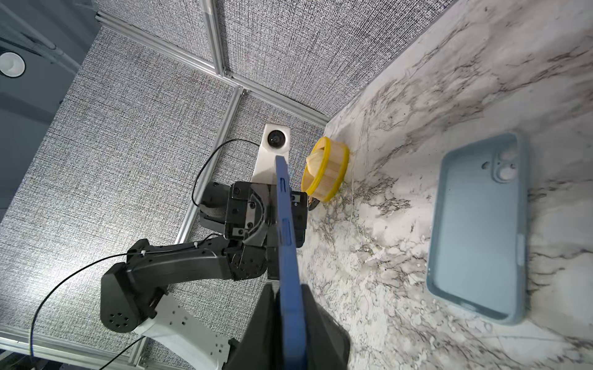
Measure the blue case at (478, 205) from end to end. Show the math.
Actual size ≈ 15.3 cm
Edge pixels: (475, 311), (480, 140)
Size in the image = √((480 − 475)² + (311 − 140)²) = 171 px
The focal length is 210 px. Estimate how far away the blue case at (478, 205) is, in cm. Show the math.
Depth = focal length × actual size / size in the image = 210 × 15.3 / 171 = 18.8 cm
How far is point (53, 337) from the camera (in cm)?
67.7
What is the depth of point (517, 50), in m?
0.211
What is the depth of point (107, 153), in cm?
75.6
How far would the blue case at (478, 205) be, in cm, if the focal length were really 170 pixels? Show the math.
Depth = focal length × actual size / size in the image = 170 × 15.3 / 171 = 15.2 cm
